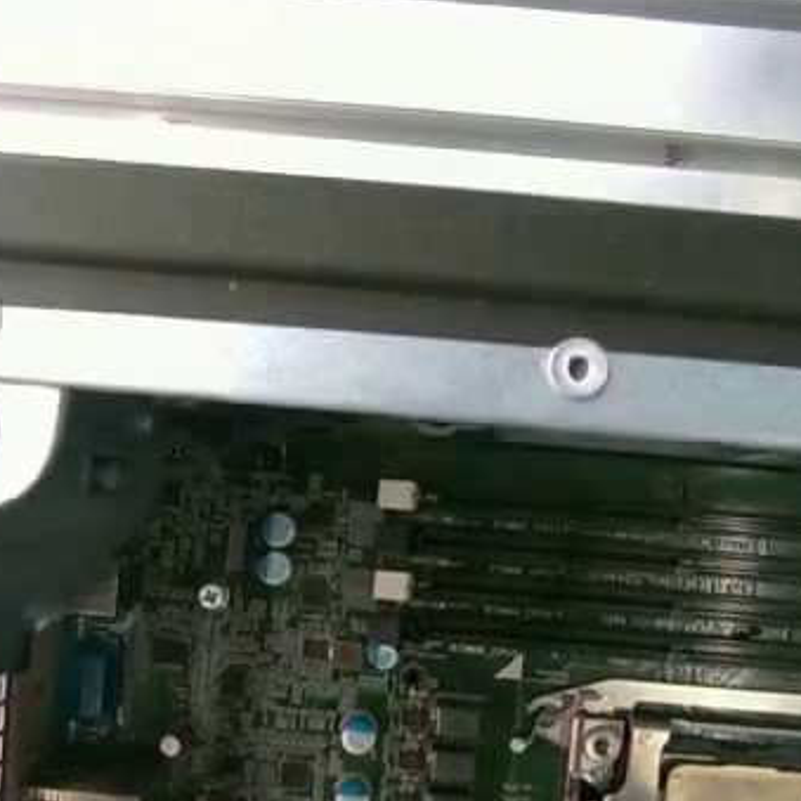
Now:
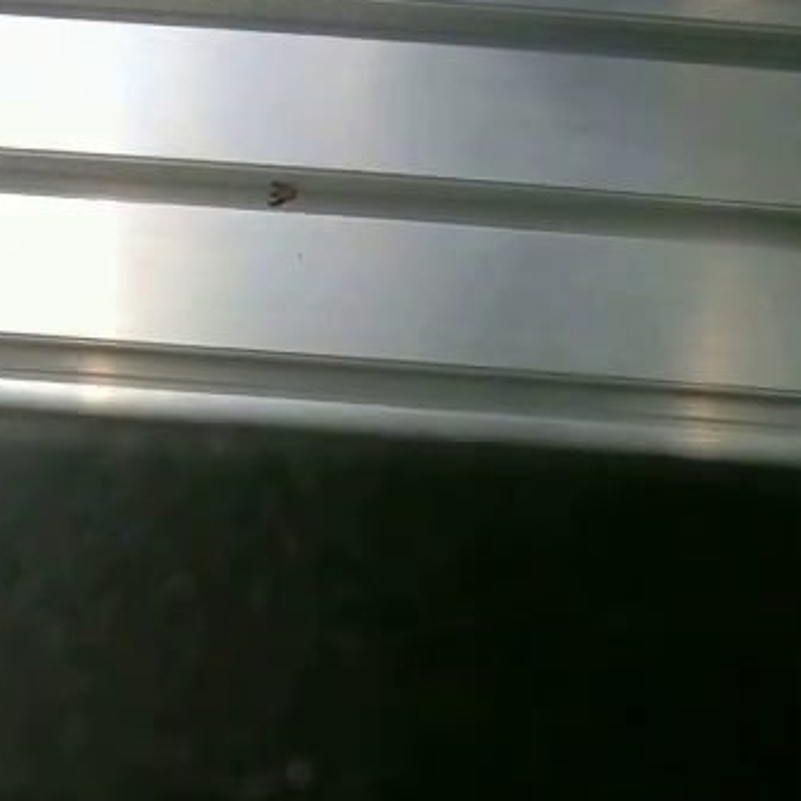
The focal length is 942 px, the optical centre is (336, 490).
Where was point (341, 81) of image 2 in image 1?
[742, 64]
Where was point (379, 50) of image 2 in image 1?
[772, 39]
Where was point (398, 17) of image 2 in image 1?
[787, 11]
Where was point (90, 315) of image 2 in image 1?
hidden
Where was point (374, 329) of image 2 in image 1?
hidden
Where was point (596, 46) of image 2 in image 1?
out of view
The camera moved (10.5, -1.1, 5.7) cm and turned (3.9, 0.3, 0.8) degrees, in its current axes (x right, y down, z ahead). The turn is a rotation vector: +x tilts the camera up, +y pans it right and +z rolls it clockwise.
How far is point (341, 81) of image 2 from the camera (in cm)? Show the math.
Match in image 1: (742, 64)
Lens distortion: small
Without the rotation = (742, 64) rotated by (-3.9, -0.3, -0.8) degrees = (720, 135)
Shift in x = 720 - 341 = 379 px
Pixels from centre = 720 - 336 = 384 px
Depth = (focal length · move right - pixels from centre · move ahead) / shift = (942 · 10.5 - 384 · 5.7) / 379 = (9891 - 2188.8) / 379 = 7702.2 / 379 = 20.3 cm
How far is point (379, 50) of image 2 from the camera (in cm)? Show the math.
Match in image 1: (772, 39)
Lens distortion: small
Without the rotation = (772, 39) rotated by (-3.9, -0.3, -0.8) degrees = (748, 111)
Shift in x = 748 - 379 = 369 px
Pixels from centre = 748 - 336 = 412 px
Depth = (focal length · move right - pixels from centre · move ahead) / shift = (942 · 10.5 - 412 · 5.7) / 369 = (9891 - 2348.4) / 369 = 7542.6 / 369 = 20.4 cm
